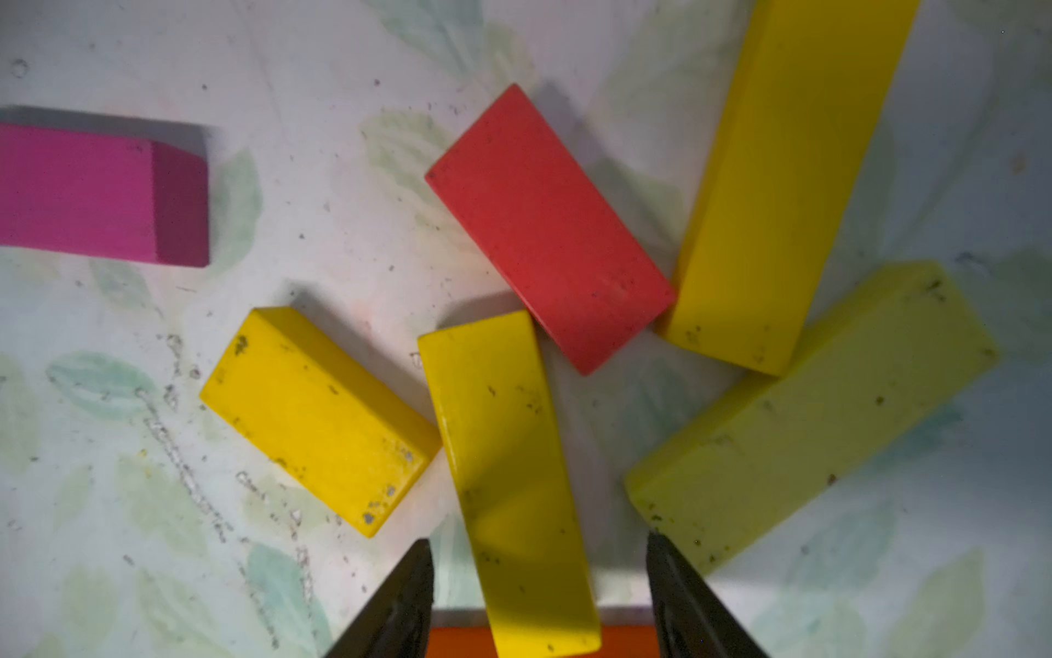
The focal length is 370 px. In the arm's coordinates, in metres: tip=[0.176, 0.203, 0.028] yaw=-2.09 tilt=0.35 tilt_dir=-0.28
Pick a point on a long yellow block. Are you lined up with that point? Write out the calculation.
Long yellow block: at (506, 472)
Where the gripper would land: (531, 539)
Gap right in the image ≈ -0.006 m
Gap up in the image ≈ 0.017 m
Image right, in the arm's axes = (cos(yaw), sin(yaw)) = (cos(-2.09), sin(-2.09)) = (-0.496, -0.868)
Image up, in the arm's axes = (-sin(yaw), cos(yaw)) = (0.868, -0.496)
Move = gap right · image right + gap up · image up = -0.006 · (-0.496, -0.868) + 0.017 · (0.868, -0.496) = (0.018, -0.003) m
New position = tip + move = (0.176, 0.203) + (0.018, -0.003) = (0.194, 0.200) m
Length of the move = √(0.018² + (-0.003)²) = 0.018 m
Lined up (within 0.02 m)? 0.018 < 0.02, so yes
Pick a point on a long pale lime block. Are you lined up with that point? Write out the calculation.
Long pale lime block: at (809, 409)
Where the gripper would land: (531, 539)
Gap right in the image ≈ 0.067 m
Gap up in the image ≈ 0.035 m
Image right, in the arm's axes = (cos(yaw), sin(yaw)) = (cos(-2.09), sin(-2.09)) = (-0.496, -0.868)
Image up, in the arm's axes = (-sin(yaw), cos(yaw)) = (0.868, -0.496)
Move = gap right · image right + gap up · image up = 0.067 · (-0.496, -0.868) + 0.035 · (0.868, -0.496) = (-0.003, -0.076) m
New position = tip + move = (0.176, 0.203) + (-0.003, -0.076) = (0.173, 0.127) m
Length of the move = √((-0.003)² + (-0.076)²) = 0.076 m
Lined up (within 0.02 m)? 0.076 ≥ 0.02, so no
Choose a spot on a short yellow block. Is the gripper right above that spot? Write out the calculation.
Short yellow block: at (319, 418)
Where the gripper would land: (531, 539)
Gap right in the image ≈ -0.057 m
Gap up in the image ≈ 0.030 m
Image right, in the arm's axes = (cos(yaw), sin(yaw)) = (cos(-2.09), sin(-2.09)) = (-0.496, -0.868)
Image up, in the arm's axes = (-sin(yaw), cos(yaw)) = (0.868, -0.496)
Move = gap right · image right + gap up · image up = -0.057 · (-0.496, -0.868) + 0.030 · (0.868, -0.496) = (0.054, 0.035) m
New position = tip + move = (0.176, 0.203) + (0.054, 0.035) = (0.230, 0.238) m
Length of the move = √(0.054² + 0.035²) = 0.064 m
Lined up (within 0.02 m)? 0.064 ≥ 0.02, so no
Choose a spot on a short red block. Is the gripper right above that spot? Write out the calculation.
Short red block: at (548, 227)
Where the gripper would land: (531, 539)
Gap right in the image ≈ 0.003 m
Gap up in the image ≈ 0.075 m
Image right, in the arm's axes = (cos(yaw), sin(yaw)) = (cos(-2.09), sin(-2.09)) = (-0.496, -0.868)
Image up, in the arm's axes = (-sin(yaw), cos(yaw)) = (0.868, -0.496)
Move = gap right · image right + gap up · image up = 0.003 · (-0.496, -0.868) + 0.075 · (0.868, -0.496) = (0.064, -0.040) m
New position = tip + move = (0.176, 0.203) + (0.064, -0.040) = (0.240, 0.163) m
Length of the move = √(0.064² + (-0.040)²) = 0.075 m
Lined up (within 0.02 m)? 0.075 ≥ 0.02, so no
